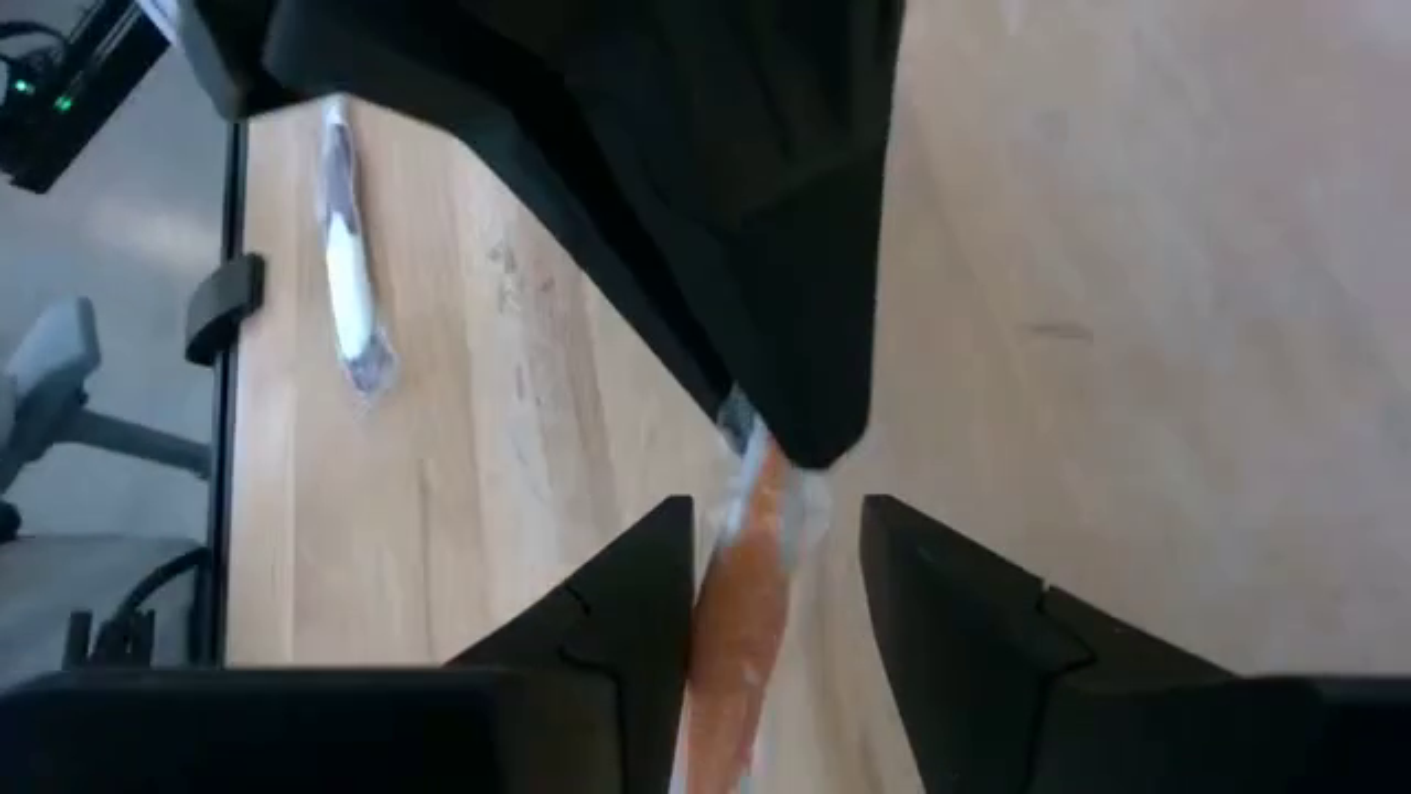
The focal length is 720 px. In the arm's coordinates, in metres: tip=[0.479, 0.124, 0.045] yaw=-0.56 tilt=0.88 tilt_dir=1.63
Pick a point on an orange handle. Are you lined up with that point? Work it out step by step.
Orange handle: at (739, 607)
Spot straight below the gripper: (777, 520)
Offset right in the picture ≈ 0.001 m
Offset up in the picture ≈ -0.013 m
Picture right, in the arm's axes = (cos(yaw), sin(yaw)) = (cos(-0.56), sin(-0.56)) = (0.847, -0.531)
Picture up, in the arm's axes = (-sin(yaw), cos(yaw)) = (0.531, 0.847)
Move = offset right × picture right + offset up × picture up = 0.001 × (0.847, -0.531) + (-0.013) × (0.531, 0.847) = (-0.006, -0.012) m
Goal = tip + move = (0.479, 0.124) + (-0.006, -0.012) = (0.473, 0.112) m
Distance to move = √((-0.006)² + (-0.012)²) = 0.013 m
Lined up (within 0.02 m)? 0.013 < 0.02, so yes
